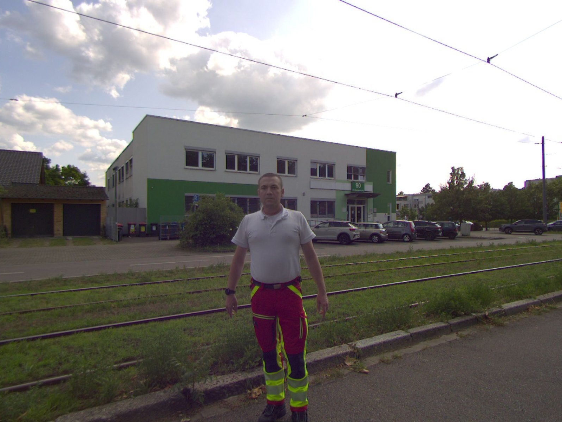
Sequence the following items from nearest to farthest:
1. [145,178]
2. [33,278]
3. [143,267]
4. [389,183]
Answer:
[33,278], [143,267], [145,178], [389,183]

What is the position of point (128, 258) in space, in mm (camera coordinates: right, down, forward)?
(-5921, 1772, 13386)

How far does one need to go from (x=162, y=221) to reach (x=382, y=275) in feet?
60.6

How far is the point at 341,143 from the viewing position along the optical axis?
126 ft

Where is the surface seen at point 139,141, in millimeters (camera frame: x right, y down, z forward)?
(-11912, -5611, 29022)

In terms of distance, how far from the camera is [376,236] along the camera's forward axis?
24524mm

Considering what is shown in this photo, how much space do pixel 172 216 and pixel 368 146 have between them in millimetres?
23774

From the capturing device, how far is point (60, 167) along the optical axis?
41692 mm

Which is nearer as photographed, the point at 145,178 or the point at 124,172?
the point at 145,178

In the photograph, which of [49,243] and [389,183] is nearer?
[49,243]

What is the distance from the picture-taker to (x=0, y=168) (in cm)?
2697

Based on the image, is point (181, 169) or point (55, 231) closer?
point (55, 231)

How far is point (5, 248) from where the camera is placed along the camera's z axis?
55.4 feet

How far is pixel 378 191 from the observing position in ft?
126

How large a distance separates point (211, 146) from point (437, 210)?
98.9ft

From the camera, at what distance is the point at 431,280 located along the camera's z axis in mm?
7880

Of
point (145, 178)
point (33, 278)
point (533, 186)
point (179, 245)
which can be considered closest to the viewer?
point (33, 278)

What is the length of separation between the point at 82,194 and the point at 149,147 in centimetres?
594

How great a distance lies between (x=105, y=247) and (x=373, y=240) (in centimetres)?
1670

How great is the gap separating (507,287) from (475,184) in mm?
42048

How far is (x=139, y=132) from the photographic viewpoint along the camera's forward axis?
1136 inches

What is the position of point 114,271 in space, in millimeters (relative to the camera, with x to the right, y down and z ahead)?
(-4204, 1463, 8707)

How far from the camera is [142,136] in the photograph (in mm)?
28069
